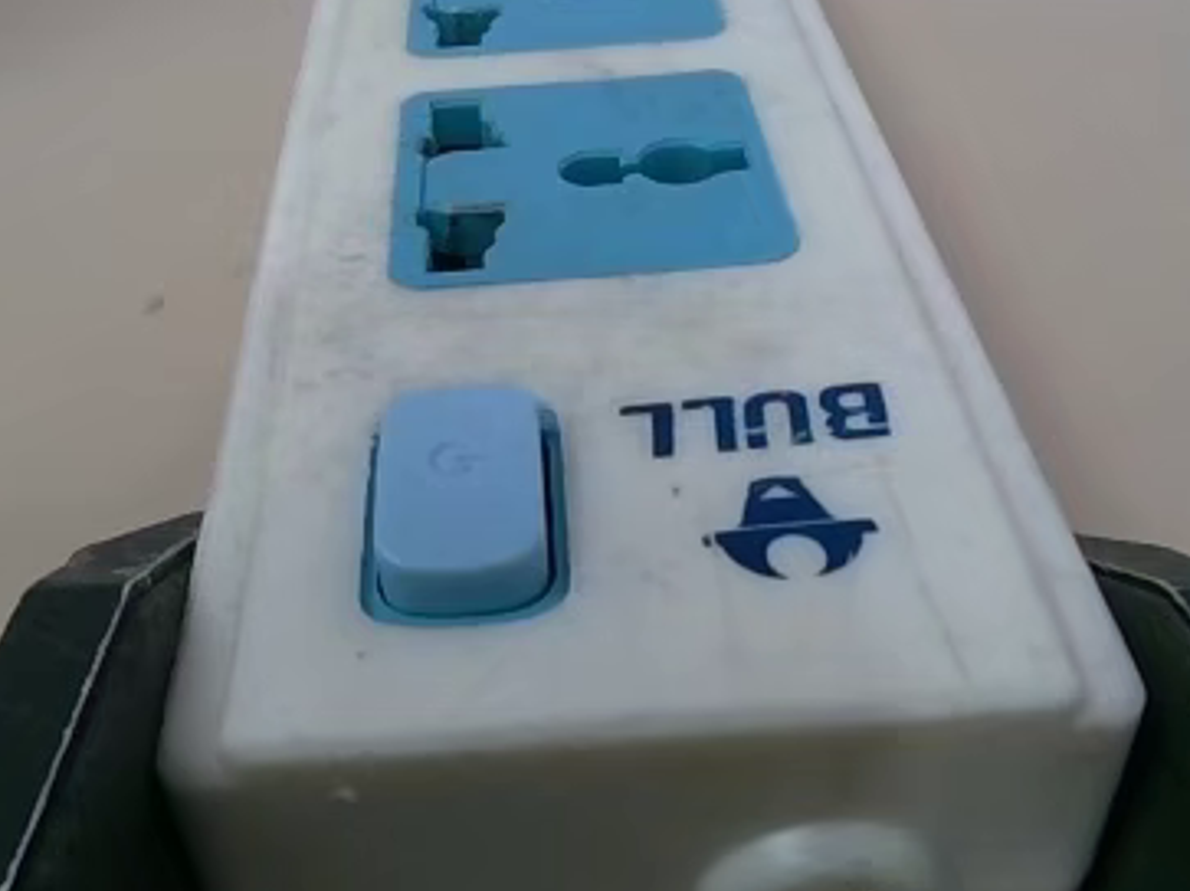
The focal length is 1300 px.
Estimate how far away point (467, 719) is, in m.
0.071
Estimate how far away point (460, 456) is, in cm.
8.3
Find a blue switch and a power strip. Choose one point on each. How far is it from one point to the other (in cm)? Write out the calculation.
Blue switch: at (460, 515), depth ≈ 7.9 cm
Power strip: at (644, 601), depth ≈ 7.7 cm
Offset across the image ≈ 1.2 cm
Depth offset = 7.9 - 7.7 = 0.2 cm
Distance = √(offset across the image² + depth offset²) = √(1.2² + 0.2²) = 1.2 cm
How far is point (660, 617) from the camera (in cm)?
7.6
